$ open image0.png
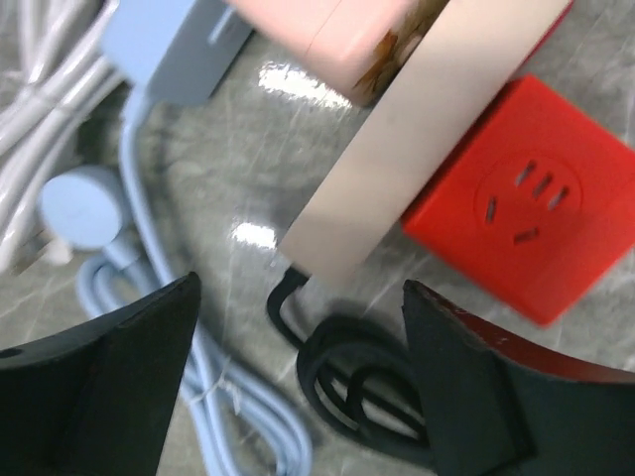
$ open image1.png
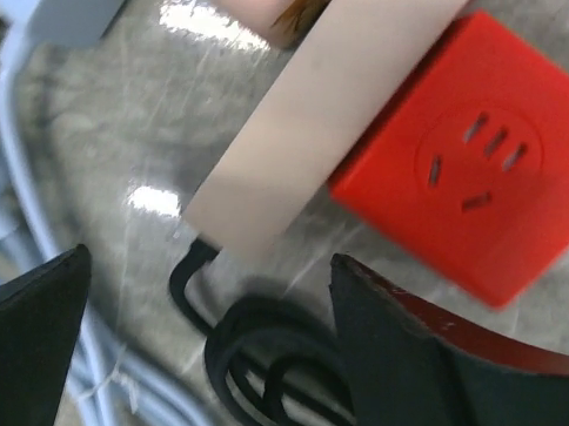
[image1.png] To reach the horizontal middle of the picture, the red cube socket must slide left.
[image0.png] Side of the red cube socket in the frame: right.
